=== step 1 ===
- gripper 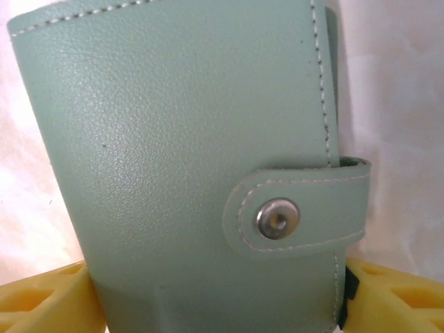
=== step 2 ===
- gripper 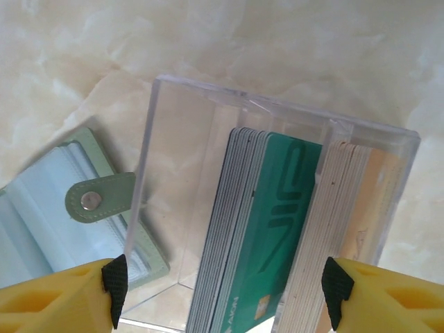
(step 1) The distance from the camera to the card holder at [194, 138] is 5.9 cm.
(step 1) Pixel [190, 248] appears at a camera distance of 6.6 cm.
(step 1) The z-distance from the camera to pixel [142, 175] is 6.0 cm.
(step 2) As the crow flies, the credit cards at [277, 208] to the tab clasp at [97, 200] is 9.8 cm.
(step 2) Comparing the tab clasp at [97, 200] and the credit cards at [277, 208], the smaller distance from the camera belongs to the credit cards.
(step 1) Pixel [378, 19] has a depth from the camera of 7.3 cm.
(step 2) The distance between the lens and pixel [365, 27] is 14.1 cm.
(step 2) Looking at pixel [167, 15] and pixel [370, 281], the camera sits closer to pixel [370, 281].
